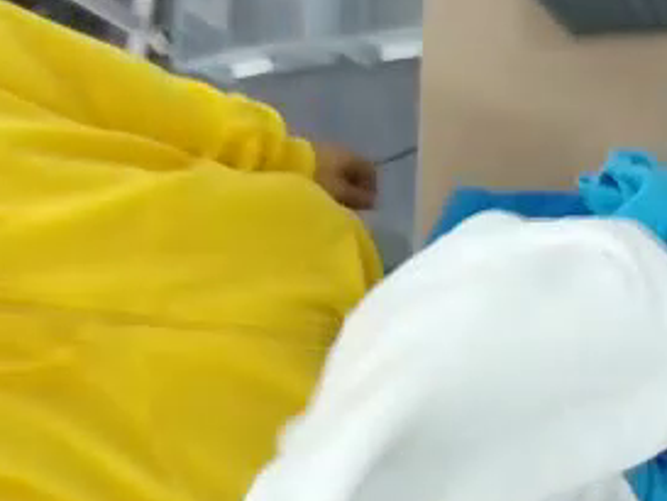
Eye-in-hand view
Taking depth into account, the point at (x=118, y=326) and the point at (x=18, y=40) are 21.6 centimeters apart.
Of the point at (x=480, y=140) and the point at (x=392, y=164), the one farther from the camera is the point at (x=392, y=164).
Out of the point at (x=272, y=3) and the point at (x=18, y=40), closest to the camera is the point at (x=18, y=40).
